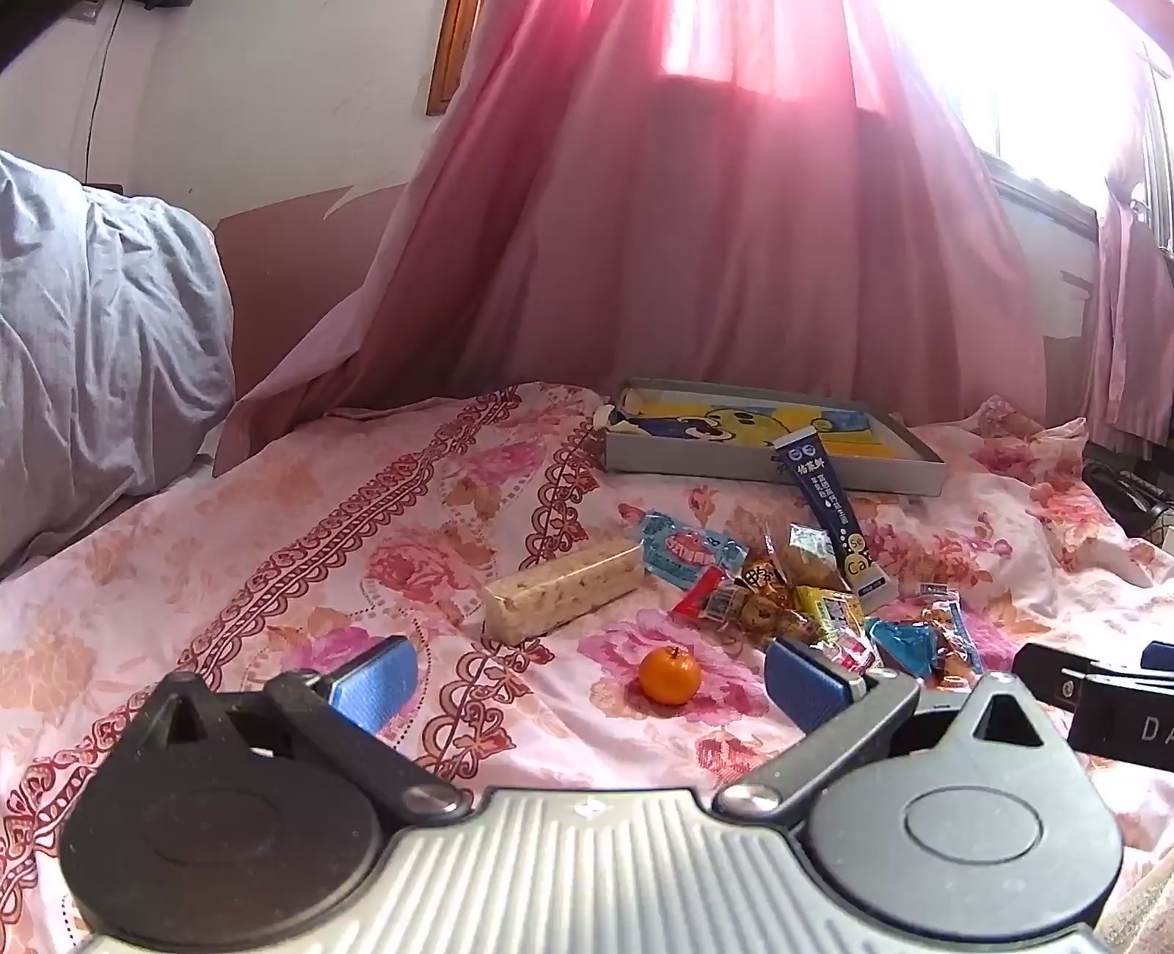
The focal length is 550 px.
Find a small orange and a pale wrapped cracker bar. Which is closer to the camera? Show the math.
Small orange: at (668, 676), depth ≈ 29.8 cm
Pale wrapped cracker bar: at (562, 588), depth ≈ 35.5 cm
Depths: 29.8 < 35.5
Closer to the camera: small orange
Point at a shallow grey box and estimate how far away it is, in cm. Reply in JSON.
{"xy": [770, 461], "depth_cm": 47.9}
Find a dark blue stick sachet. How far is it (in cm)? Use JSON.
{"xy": [833, 514], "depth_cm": 43.5}
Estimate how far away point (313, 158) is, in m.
0.79
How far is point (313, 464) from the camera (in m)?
0.50
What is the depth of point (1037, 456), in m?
0.55
